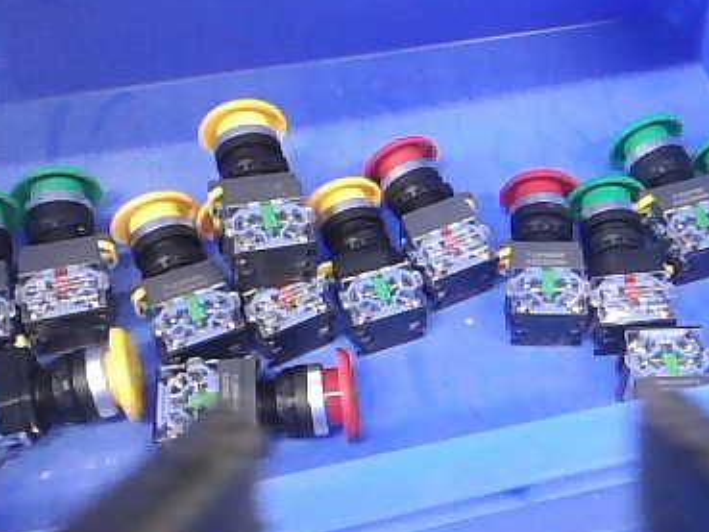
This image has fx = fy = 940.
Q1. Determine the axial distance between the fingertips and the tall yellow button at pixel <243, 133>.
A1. Around 29.8 cm.

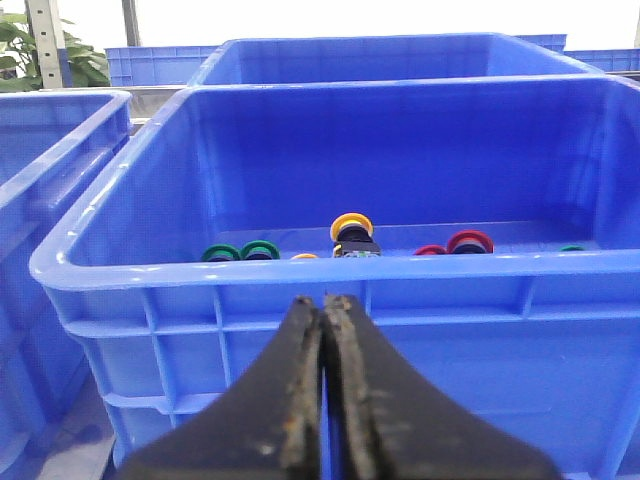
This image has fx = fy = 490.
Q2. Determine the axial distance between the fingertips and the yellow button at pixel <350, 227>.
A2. Around 30.4 cm.

